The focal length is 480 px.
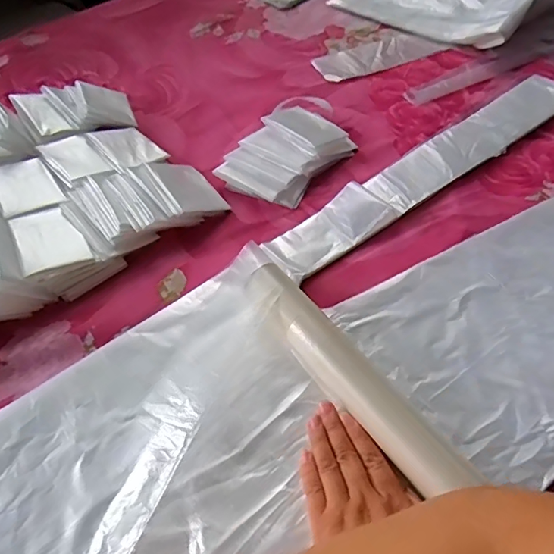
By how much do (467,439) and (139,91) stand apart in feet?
1.863

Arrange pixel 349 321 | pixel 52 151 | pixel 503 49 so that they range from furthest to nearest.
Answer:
pixel 503 49 → pixel 52 151 → pixel 349 321

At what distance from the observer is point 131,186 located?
489 millimetres

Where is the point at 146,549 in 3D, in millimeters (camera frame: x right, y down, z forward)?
(-90, 189, 329)

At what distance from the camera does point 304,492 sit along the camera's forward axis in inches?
13.61

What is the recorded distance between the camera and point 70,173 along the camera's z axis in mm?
515

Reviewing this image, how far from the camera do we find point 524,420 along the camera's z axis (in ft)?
1.207

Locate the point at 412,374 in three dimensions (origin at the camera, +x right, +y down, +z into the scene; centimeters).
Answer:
(11.3, 8.1, 39.5)

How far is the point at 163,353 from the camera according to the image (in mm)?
413

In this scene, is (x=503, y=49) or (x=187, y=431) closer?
(x=187, y=431)

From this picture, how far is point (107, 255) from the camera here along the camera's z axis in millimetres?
462

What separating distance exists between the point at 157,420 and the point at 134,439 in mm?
23

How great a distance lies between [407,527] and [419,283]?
25.8 cm

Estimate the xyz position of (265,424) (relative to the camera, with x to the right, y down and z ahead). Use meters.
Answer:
(-0.009, 0.117, 0.379)

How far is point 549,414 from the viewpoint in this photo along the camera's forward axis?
1.209 feet

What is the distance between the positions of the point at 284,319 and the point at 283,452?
10.5 cm

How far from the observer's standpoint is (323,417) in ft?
1.212

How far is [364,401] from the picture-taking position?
35.9 centimetres

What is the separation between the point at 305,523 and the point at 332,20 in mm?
681

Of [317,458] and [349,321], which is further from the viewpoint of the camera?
[349,321]

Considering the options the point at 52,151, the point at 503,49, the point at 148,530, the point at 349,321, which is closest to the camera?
the point at 148,530

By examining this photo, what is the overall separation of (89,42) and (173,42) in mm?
122

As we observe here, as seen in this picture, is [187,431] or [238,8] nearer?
[187,431]
